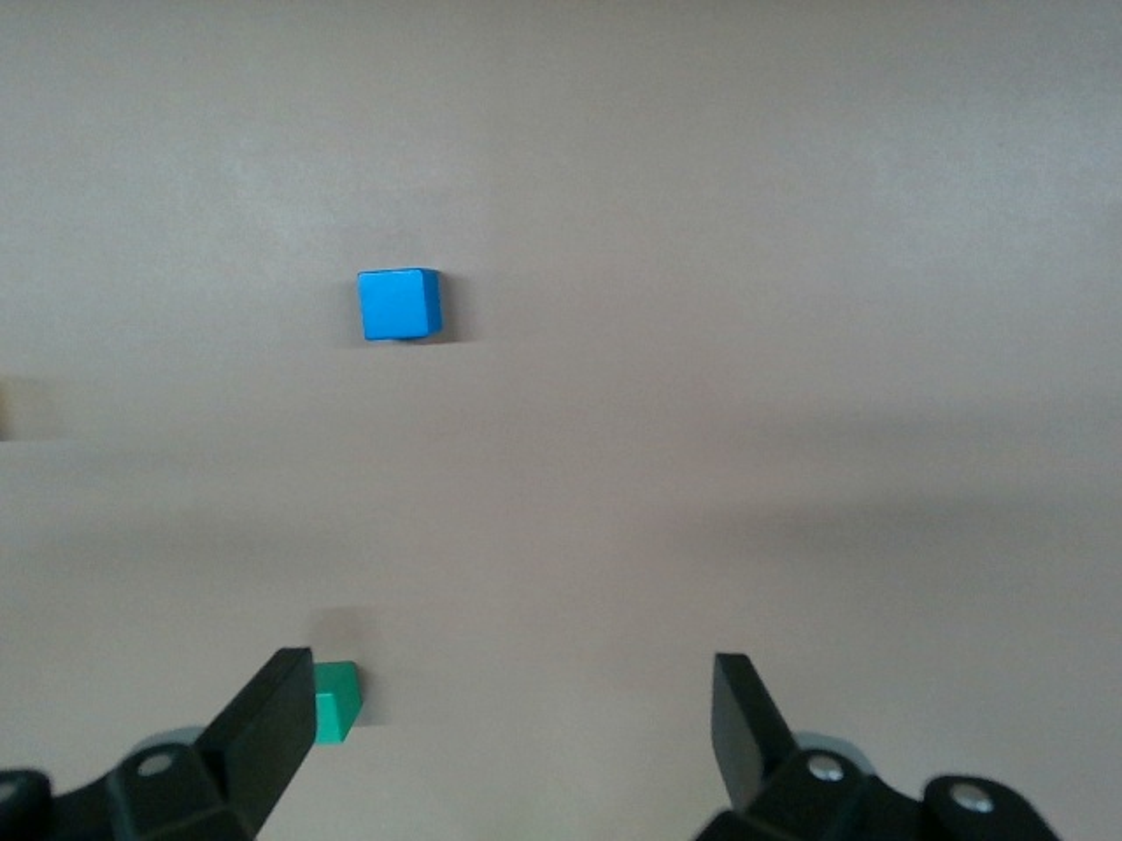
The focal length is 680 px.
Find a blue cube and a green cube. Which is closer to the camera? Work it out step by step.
Blue cube: pixel (398, 303), depth ~ 49.0 cm
Green cube: pixel (337, 701), depth ~ 57.1 cm
Compare the depths: 49.0 < 57.1
Answer: blue cube
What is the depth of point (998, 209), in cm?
50.9
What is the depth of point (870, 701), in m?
0.596
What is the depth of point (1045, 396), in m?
0.537
